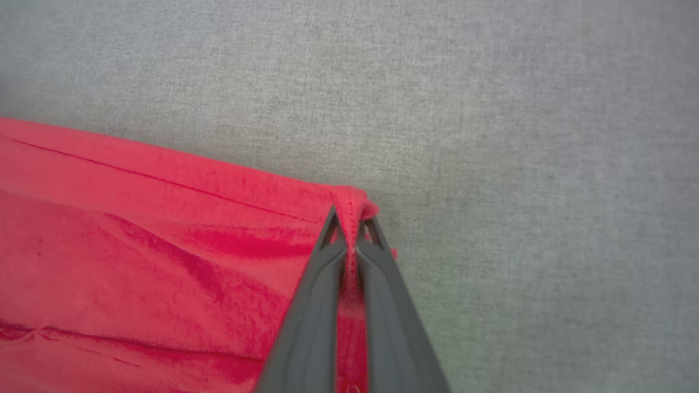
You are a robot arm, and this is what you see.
In this image, the depth of point x=451, y=28 is roughly 15.5 cm.
Measured from the camera, point x=382, y=155 is 14.6 cm away.
From the look of it, point x=498, y=291 is 13.0 cm from the camera.
